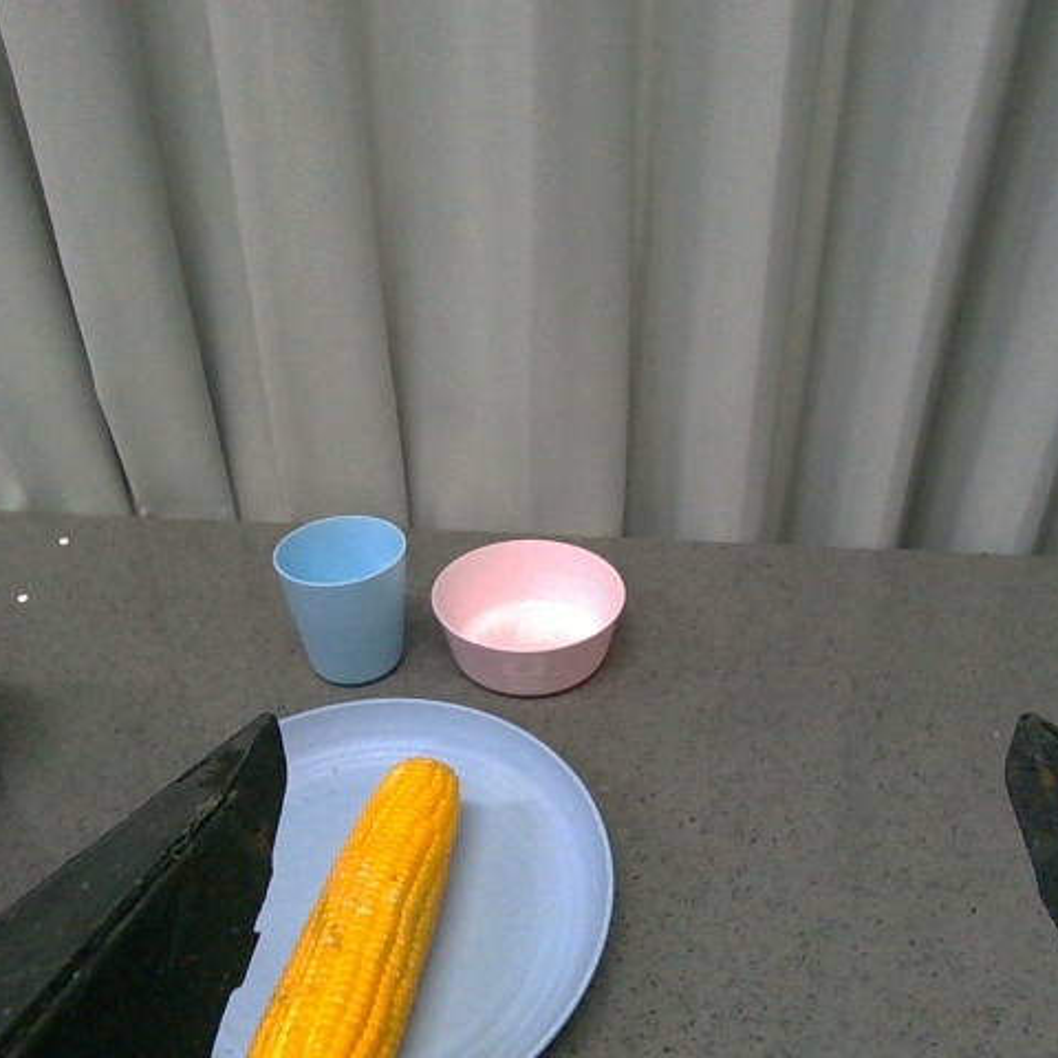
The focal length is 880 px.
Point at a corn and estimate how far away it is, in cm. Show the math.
Location: (360, 913)
Edge pixels: (320, 897), (430, 948)
Size in pixels = √((430 − 320)² + (948 − 897)²) = 121 px
Physical size ≈ 4.9 cm
Distance = focal length × physical size ÷ size in pixels = 880 × 4.9 ÷ 121 = 35.6 cm
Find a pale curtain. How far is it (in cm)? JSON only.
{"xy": [580, 245], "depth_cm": 58.0}
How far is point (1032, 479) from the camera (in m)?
0.654
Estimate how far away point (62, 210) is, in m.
0.569
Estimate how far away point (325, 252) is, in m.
0.582
